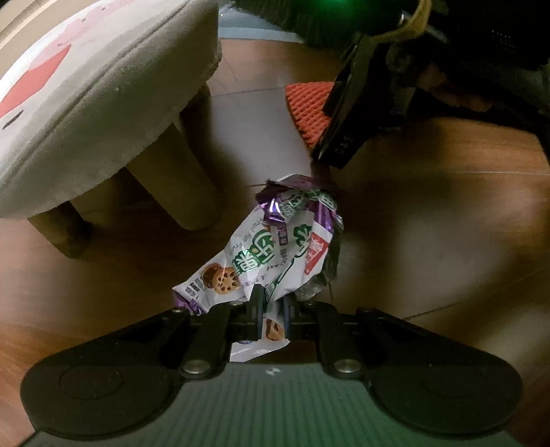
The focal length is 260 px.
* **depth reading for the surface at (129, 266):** 21.8 cm.
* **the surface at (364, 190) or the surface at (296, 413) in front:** The surface at (296, 413).
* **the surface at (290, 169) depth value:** 24.5 cm.
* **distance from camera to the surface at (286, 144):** 25.6 cm.
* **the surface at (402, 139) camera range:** 25.6 cm.
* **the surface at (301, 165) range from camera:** 24.6 cm.
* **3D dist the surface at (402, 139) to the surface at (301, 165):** 12.8 cm.
